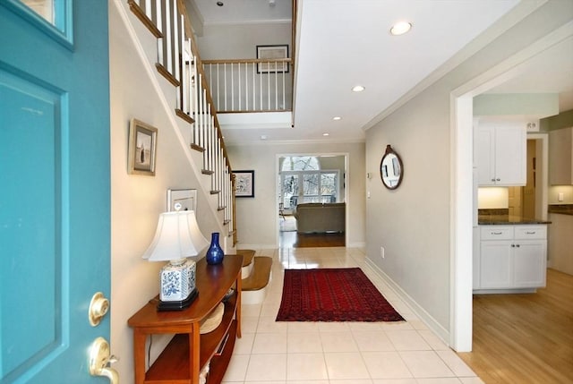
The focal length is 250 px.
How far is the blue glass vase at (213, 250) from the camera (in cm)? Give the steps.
Edge pixels: (218, 232), (210, 265)
Real size ~ 29.3 cm
Size in pixels = sqrt((218 - 210)**2 + (265 - 232)**2) = 34 px
Depth = focal length * real size / size in pixels = 250 * 29.3 / 34 = 215.4 cm
